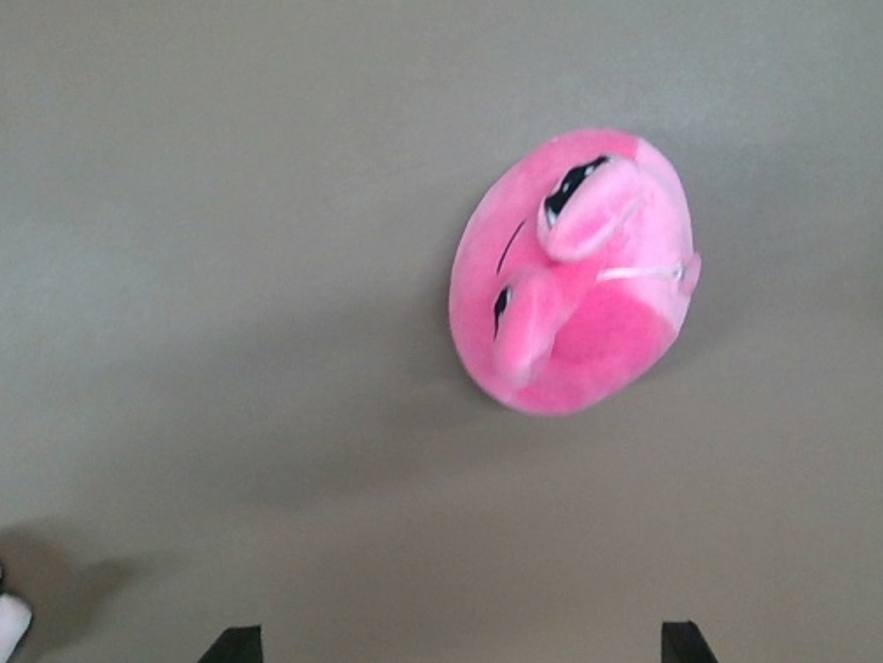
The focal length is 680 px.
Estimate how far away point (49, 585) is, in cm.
60.3
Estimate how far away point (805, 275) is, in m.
0.512
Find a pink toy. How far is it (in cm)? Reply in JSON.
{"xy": [577, 263], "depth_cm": 36.2}
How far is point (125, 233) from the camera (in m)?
0.521
